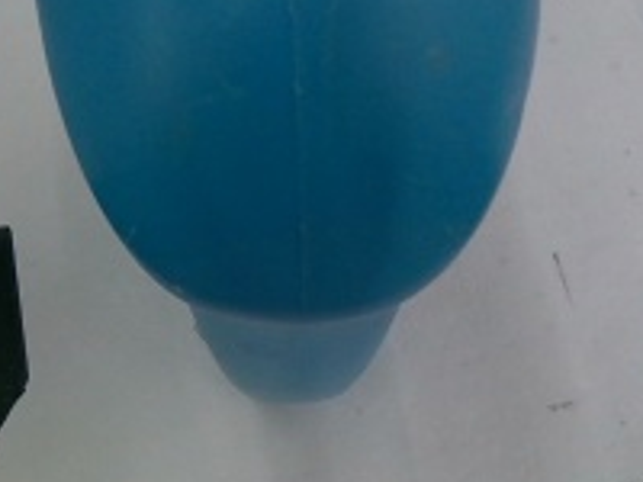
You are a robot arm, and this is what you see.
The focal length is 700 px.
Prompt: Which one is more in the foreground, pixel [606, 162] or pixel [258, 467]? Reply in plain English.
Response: It looks like pixel [258, 467] is nearer.

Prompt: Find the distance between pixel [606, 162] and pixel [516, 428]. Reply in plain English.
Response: It comes to 9.2 cm.

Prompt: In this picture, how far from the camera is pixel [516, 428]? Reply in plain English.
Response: Estimated at 20.9 cm.

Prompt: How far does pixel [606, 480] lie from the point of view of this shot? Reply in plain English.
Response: It's 20.6 cm away.

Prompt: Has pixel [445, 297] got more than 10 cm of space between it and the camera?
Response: yes

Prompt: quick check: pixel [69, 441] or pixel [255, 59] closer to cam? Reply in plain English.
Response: It's pixel [255, 59].

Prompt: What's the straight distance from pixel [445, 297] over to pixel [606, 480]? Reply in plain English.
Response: Somewhere around 6.8 cm.

